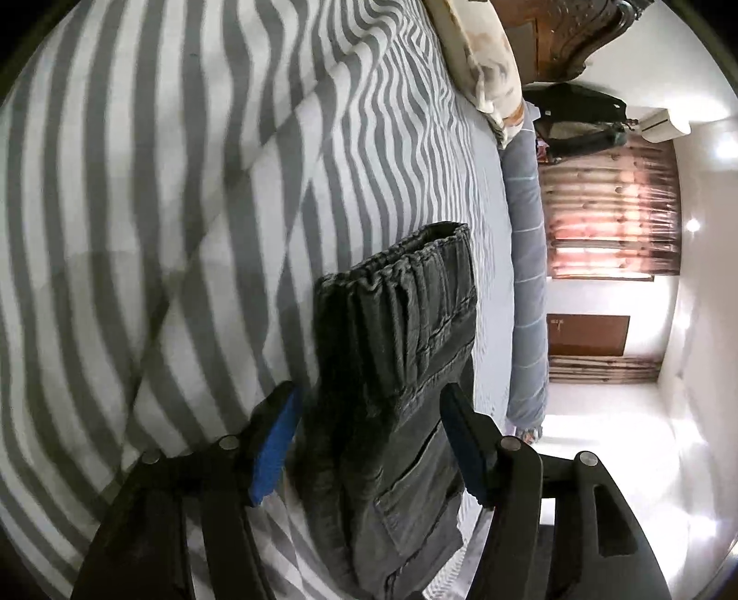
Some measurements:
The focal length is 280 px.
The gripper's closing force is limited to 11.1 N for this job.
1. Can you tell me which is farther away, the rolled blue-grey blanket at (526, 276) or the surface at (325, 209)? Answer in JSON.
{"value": "rolled blue-grey blanket at (526, 276)"}
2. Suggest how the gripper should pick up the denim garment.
Pinch a thick fold of the fabric firmly and lift it slowly so it doesn't slip.
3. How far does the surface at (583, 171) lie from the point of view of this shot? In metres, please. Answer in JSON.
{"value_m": 2.33}
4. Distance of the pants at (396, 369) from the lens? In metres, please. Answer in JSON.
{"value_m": 0.11}
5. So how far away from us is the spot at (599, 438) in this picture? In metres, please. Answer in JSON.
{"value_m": 2.38}
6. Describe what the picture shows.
A two-fingered gripper is positioned over a dark denim garment lying on a striped sheet, with curtains and a white wall in the background.
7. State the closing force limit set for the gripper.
11.1 N
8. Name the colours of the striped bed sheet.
Grey and white
